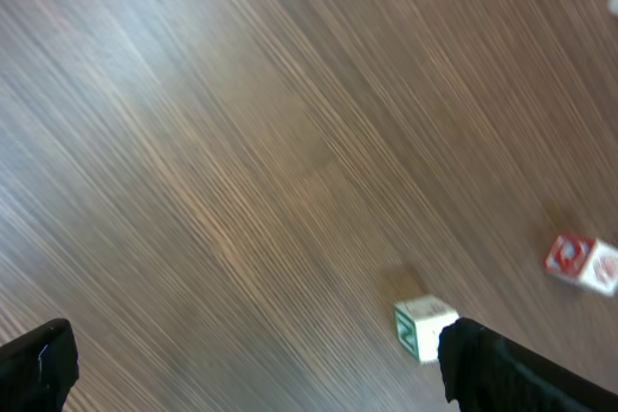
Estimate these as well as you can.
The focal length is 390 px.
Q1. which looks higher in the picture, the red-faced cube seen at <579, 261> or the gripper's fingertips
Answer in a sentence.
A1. The red-faced cube seen at <579, 261> is higher in the picture.

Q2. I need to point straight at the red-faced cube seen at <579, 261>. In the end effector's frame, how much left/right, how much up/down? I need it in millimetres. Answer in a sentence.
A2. Aligning the claw with the red-faced cube seen at <579, 261> in the gripper's own frame takes 215 mm right and 77 mm down.

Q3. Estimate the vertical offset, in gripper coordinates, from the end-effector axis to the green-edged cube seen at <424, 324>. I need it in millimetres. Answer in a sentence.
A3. For the arm to point straight at the green-edged cube seen at <424, 324>, its up/down shift in the end effector's frame is 105 mm down.

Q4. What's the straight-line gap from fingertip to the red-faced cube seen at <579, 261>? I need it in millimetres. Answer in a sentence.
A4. The straight-line distance between the gripper tips and the red-faced cube seen at <579, 261> is 271 mm.

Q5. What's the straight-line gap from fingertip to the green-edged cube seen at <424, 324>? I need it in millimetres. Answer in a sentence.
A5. The straight-line distance between the gripper tips and the green-edged cube seen at <424, 324> is 186 mm.

